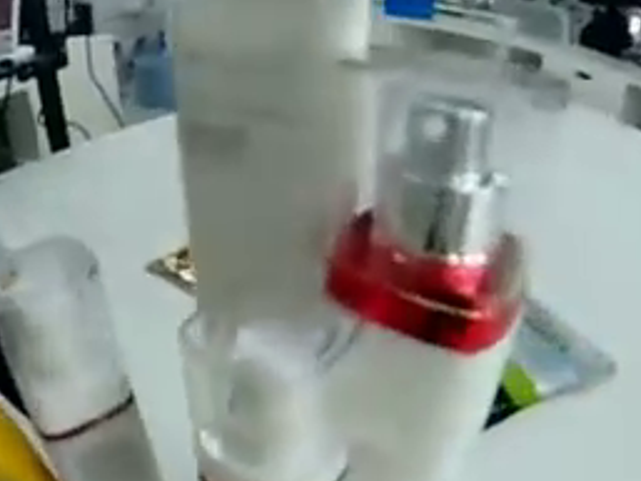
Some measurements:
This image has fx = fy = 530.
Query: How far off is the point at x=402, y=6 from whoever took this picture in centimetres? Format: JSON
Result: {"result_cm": 269.7}
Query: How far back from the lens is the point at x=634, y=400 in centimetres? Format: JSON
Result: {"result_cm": 24.4}
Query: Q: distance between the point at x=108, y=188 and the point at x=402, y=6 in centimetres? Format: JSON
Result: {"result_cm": 265.2}
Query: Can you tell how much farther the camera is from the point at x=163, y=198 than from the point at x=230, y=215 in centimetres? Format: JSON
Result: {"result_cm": 31.6}
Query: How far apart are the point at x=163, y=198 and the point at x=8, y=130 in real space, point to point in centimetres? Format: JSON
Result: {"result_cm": 193.9}
